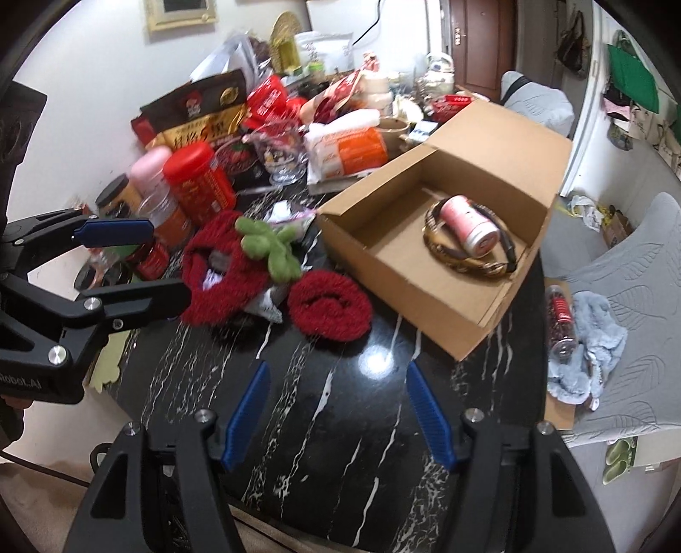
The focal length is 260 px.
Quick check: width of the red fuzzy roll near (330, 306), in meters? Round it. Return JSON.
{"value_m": 0.10}
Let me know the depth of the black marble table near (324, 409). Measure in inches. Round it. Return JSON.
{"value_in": 10}
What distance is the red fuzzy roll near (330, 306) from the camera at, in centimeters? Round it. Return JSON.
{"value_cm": 29}
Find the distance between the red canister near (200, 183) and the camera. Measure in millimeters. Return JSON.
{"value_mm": 384}
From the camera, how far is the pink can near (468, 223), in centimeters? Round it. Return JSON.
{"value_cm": 31}
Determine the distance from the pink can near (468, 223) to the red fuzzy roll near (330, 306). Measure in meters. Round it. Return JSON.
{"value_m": 0.21}
